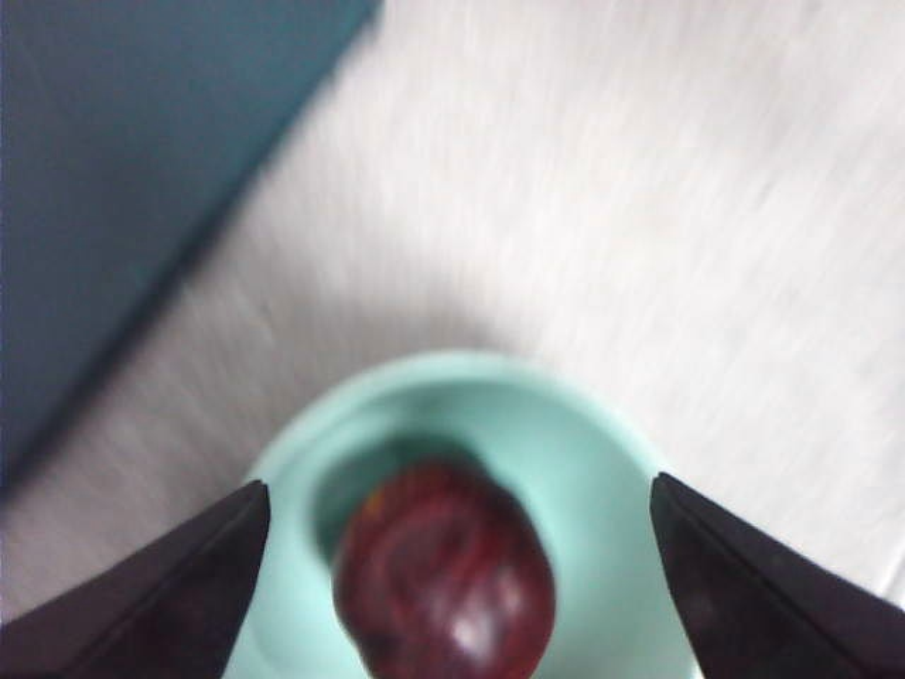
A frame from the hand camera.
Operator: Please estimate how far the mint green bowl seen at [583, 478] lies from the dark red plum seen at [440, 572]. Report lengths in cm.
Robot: 5.8 cm
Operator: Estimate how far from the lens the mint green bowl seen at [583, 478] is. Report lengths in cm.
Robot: 19.3 cm
